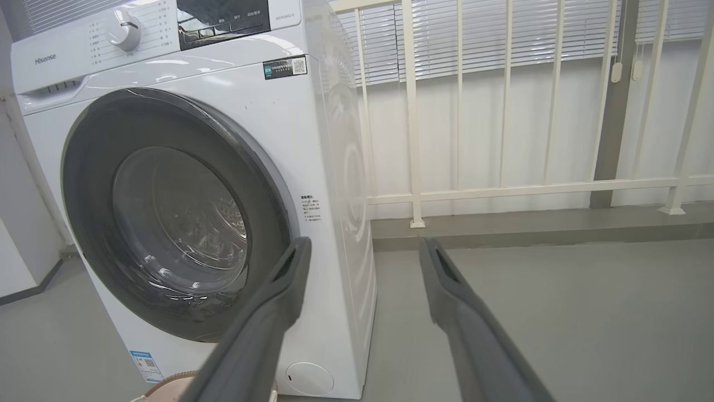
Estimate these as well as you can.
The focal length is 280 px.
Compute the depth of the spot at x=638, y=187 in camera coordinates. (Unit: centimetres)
111.7

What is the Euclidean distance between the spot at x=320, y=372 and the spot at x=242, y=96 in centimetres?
54.1

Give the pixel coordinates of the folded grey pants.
folded grey pants not found

